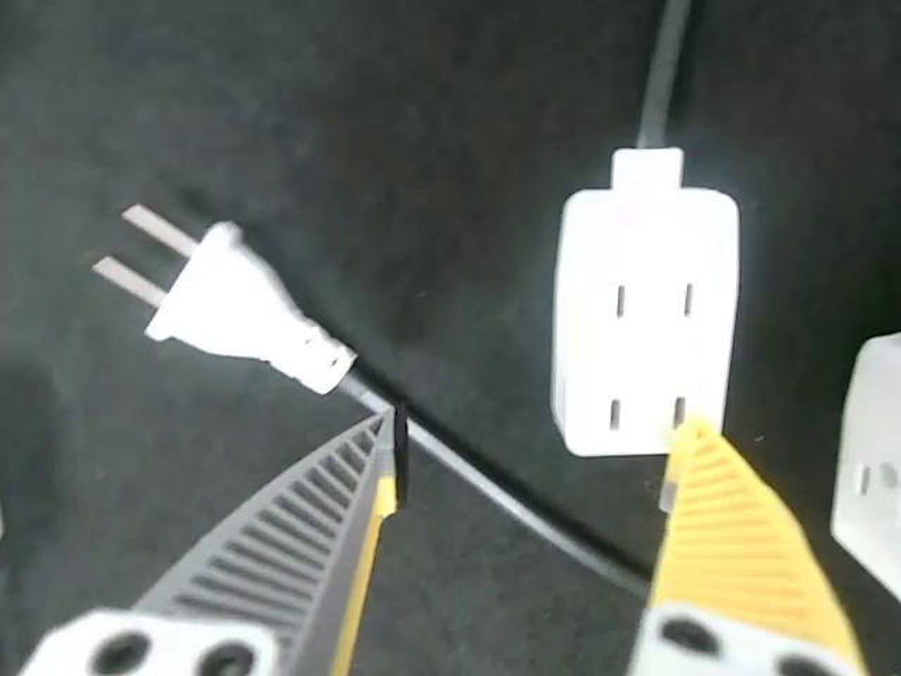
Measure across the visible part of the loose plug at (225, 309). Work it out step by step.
Real size: about 2.3 cm
Endpoints: (211, 352), (246, 245)
Size in pixels = sqrt((246 - 211)^2 + (352 - 245)^2) = 113 px
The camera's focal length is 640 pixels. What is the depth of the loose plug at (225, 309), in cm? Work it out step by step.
Distance = focal length * real size / size in pixels = 640 * 2.3 / 113 = 13.0 cm
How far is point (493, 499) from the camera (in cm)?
14.6
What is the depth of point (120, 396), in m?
0.144
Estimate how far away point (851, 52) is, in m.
0.114
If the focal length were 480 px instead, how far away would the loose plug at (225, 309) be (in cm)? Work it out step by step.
Distance = focal length * real size / size in pixels = 480 * 2.3 / 113 = 9.8 cm
